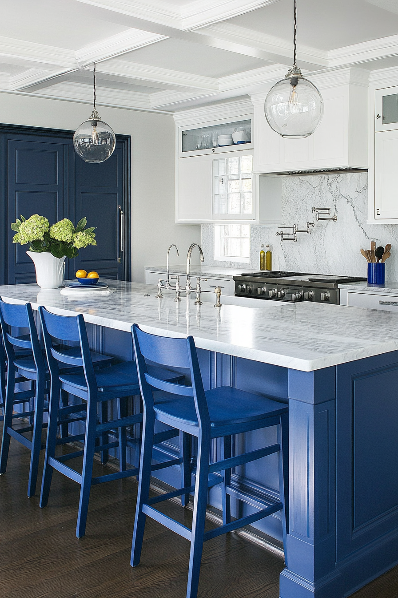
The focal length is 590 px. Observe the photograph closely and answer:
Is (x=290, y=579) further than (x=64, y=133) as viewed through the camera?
No

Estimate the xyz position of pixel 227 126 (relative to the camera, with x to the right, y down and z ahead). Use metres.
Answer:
(0.30, -1.81, 6.16)

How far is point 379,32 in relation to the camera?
4164mm

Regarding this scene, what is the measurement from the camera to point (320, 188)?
566 cm

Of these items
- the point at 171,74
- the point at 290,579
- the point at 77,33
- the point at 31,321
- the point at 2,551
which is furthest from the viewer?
the point at 171,74

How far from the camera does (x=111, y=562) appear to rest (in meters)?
2.47

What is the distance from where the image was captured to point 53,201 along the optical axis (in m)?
5.92

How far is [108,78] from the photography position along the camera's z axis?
5.12 m

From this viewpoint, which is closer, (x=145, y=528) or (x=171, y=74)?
(x=145, y=528)

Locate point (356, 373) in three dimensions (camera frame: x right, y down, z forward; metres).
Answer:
(0.60, 0.29, 2.25)

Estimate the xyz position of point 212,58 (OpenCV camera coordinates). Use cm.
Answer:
(11, -197, 482)

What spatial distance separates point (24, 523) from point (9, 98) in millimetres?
4174

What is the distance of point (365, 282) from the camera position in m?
5.08

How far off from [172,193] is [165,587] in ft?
16.9

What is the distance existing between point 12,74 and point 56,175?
101cm

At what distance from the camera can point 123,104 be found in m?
6.11

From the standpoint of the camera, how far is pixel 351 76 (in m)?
4.69

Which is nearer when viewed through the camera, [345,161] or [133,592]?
[133,592]

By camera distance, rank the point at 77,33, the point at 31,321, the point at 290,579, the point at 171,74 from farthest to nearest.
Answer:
the point at 171,74 > the point at 77,33 > the point at 31,321 > the point at 290,579

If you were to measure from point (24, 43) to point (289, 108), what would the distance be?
2.64 m

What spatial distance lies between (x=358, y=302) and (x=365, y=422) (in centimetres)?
253

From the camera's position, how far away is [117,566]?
244cm

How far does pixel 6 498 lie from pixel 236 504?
1238mm
